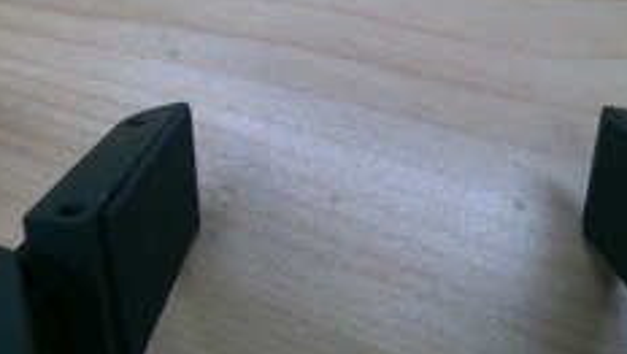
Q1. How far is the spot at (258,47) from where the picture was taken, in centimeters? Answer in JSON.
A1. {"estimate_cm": 12.0}

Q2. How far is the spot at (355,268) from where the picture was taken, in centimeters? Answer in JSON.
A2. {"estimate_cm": 10.1}

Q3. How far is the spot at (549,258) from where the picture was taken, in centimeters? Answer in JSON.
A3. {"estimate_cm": 10.0}

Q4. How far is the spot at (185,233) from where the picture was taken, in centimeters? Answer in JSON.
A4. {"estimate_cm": 9.5}

